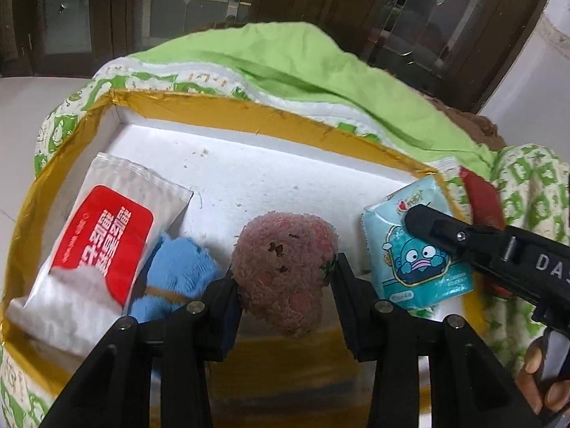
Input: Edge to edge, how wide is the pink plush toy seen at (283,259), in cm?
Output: 4.1 centimeters.
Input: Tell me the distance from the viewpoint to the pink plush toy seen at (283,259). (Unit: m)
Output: 0.095 meters.
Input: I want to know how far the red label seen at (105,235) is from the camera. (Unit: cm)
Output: 9.2 centimeters.
